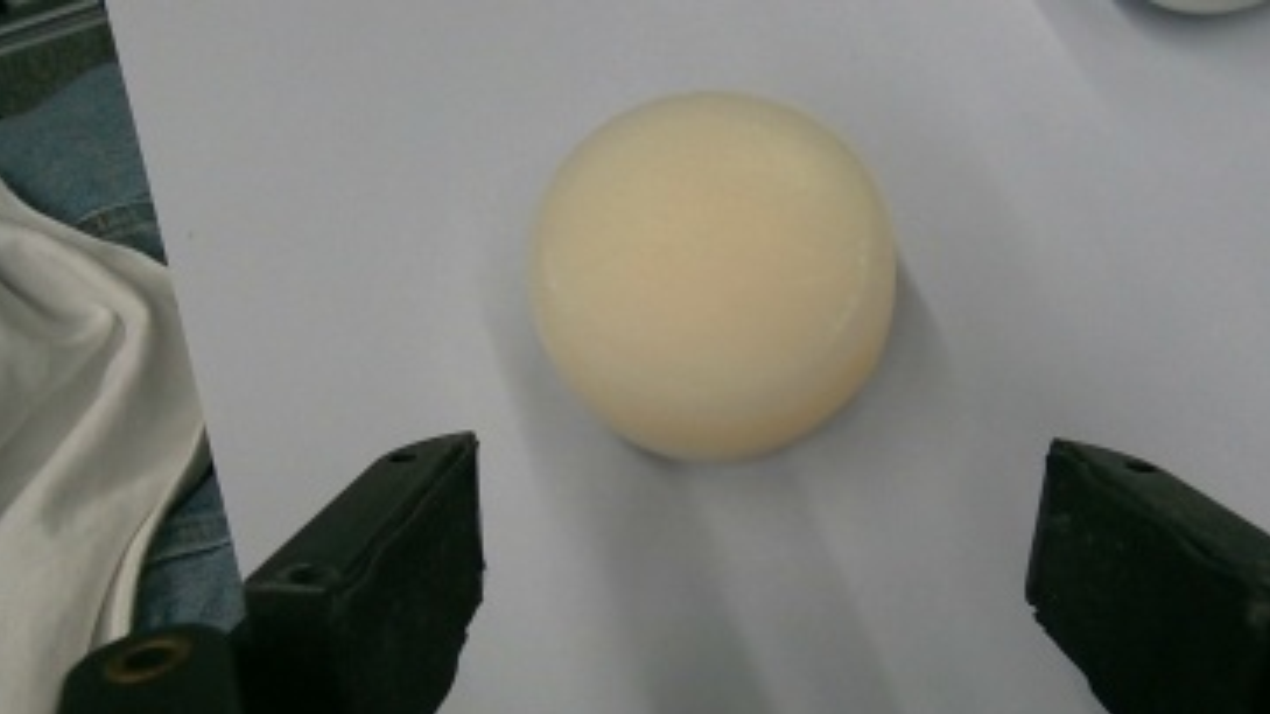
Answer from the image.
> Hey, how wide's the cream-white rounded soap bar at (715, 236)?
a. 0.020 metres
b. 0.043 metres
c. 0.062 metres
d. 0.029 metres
c. 0.062 metres
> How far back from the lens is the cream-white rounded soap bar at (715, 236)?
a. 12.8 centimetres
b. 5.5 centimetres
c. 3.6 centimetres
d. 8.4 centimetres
a. 12.8 centimetres
